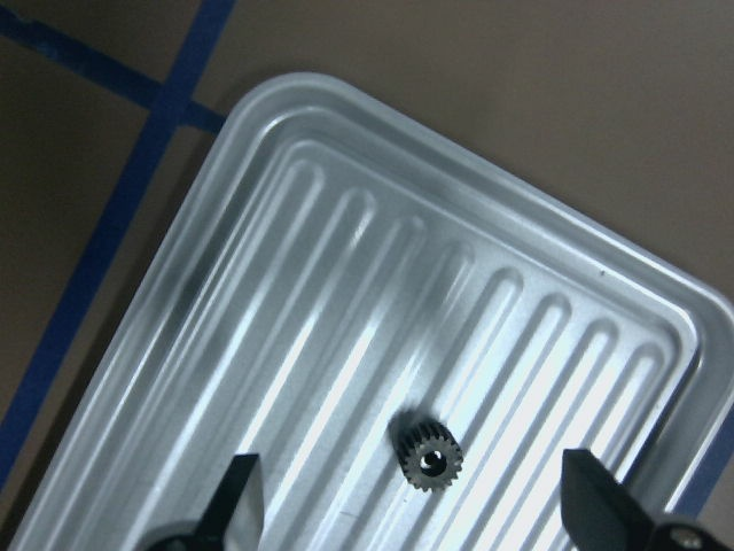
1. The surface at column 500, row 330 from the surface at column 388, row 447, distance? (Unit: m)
0.059
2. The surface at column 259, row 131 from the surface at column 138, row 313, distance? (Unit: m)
0.073
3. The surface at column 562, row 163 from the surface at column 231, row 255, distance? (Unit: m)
0.121
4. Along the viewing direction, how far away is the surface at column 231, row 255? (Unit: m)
0.184
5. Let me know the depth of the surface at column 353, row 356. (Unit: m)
0.189
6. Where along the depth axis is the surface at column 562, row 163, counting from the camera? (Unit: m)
0.189
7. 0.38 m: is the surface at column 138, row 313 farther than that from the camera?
nope
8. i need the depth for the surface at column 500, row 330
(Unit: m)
0.192
